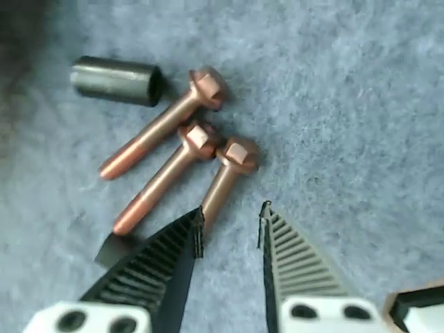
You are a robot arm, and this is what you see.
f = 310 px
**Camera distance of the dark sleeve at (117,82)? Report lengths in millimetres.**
Around 134 millimetres

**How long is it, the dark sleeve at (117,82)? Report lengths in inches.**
Around 1.5 inches

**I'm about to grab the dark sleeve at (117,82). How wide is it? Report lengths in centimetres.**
Around 1.7 centimetres

